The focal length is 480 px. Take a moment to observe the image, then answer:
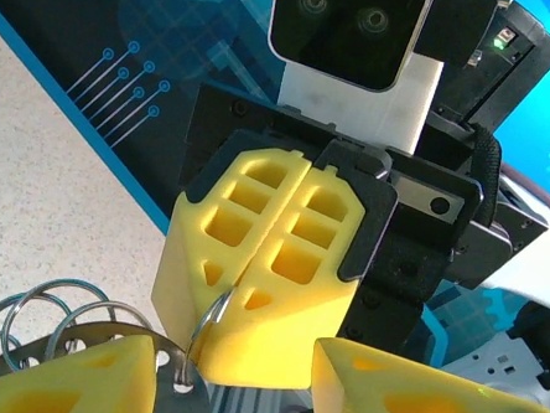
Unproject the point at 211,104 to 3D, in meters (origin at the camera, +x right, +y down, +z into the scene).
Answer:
(-0.023, -0.036, 0.167)

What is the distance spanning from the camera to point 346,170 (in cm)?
14.4

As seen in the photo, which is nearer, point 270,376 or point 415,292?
point 270,376

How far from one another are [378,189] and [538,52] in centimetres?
12.6

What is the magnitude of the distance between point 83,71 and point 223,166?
2.215 ft

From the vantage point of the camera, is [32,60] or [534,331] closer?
[534,331]

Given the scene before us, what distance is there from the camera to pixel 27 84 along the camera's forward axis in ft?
2.084

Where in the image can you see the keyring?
(41,316)

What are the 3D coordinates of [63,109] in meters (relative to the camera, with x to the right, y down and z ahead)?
(-0.318, -0.146, 0.693)

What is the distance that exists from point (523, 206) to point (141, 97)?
57.0 cm

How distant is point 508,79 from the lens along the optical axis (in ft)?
0.718

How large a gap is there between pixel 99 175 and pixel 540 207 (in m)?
0.542

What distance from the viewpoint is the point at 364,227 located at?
0.426 ft

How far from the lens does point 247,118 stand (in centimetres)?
16.6

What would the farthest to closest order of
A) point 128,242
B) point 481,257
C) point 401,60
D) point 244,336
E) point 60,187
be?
point 128,242, point 60,187, point 481,257, point 401,60, point 244,336

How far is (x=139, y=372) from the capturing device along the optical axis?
0.260ft

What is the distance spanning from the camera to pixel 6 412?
64 millimetres

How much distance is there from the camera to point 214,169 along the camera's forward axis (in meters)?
0.135
